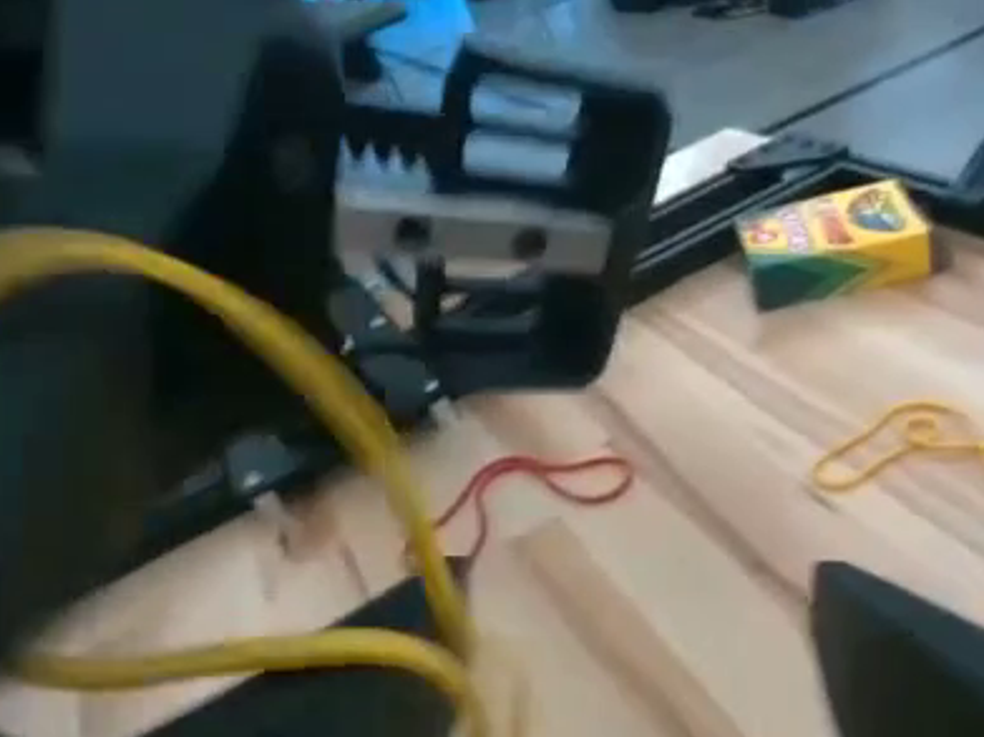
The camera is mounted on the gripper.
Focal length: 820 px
Query: The yellow-and-green crayon box @ 841,242 — how long is it?
Options: 9.8 cm | 20.3 cm | 87.5 cm | 42.1 cm
Result: 9.8 cm
Query: Estimate how far from the lens the yellow-and-green crayon box @ 841,242 is.
Options: 44.6 cm | 82.7 cm
Result: 44.6 cm
